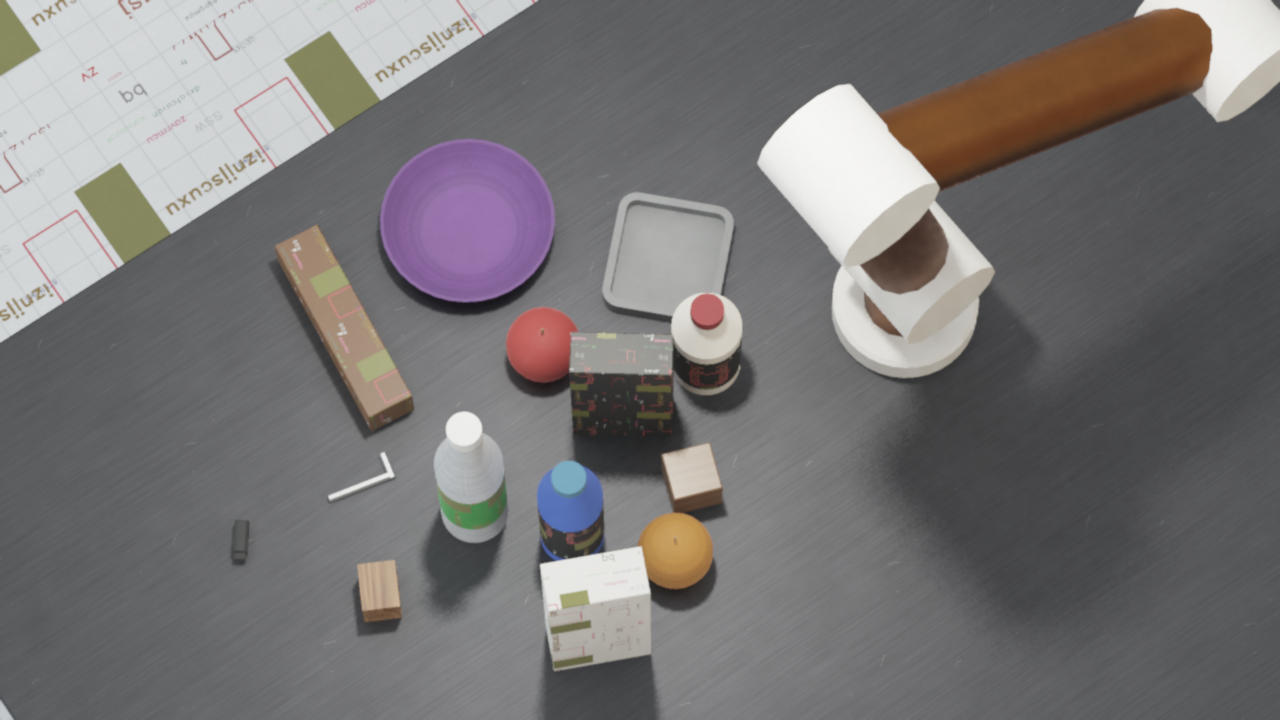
So how far away from us is the bottle at (470, 481) in this picture, in feet? Round it.
=> 13ft
From the camera's point of view, is the tray at (665, 254) more than 7.6ft away? Yes or no?
=> Yes
Estimate depth: the bowl at (467, 220). Answer in feet. Round it.
=> 13ft
Find the distance between the block at (691, 478) and the camera. Answer in feet. Round it.
=> 13ft
how far away is the spot at (1237, 10) from the camera in this shot
Answer in feet. Round it.
=> 12ft
